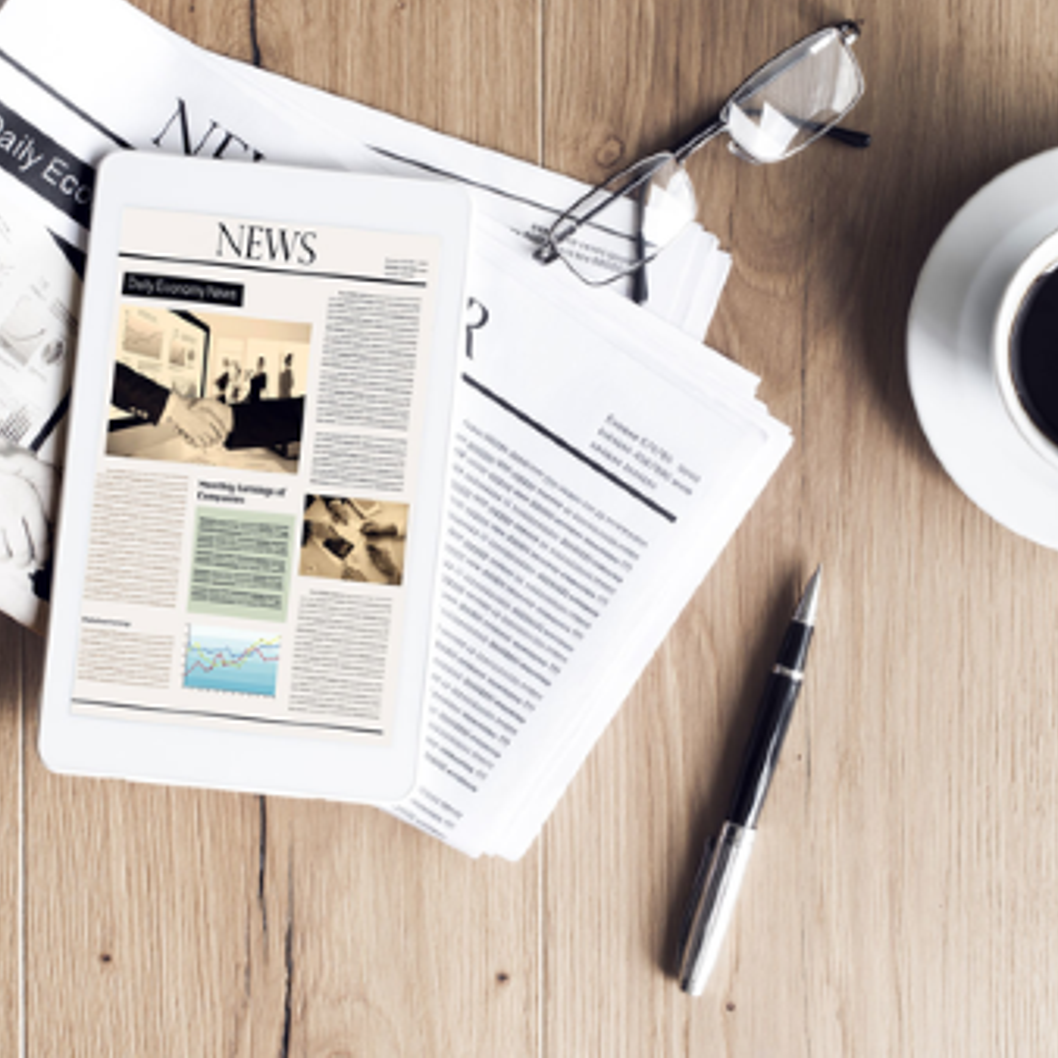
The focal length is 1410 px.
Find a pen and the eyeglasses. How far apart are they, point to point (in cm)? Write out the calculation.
Pen: at (746, 802), depth ≈ 48.0 cm
Eyeglasses: at (752, 136), depth ≈ 47.2 cm
Difference across the image ≈ 22.5 cm
Depth difference = 48.0 − 47.2 = 0.8 cm
Total distance = √(difference across the image² + depth difference²) = √(22.5² + 0.8²) = 22.5 cm
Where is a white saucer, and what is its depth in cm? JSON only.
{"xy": [971, 323], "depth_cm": 45.9}
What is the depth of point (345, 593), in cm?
47.6
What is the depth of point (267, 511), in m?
0.476
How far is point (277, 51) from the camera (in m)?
0.485
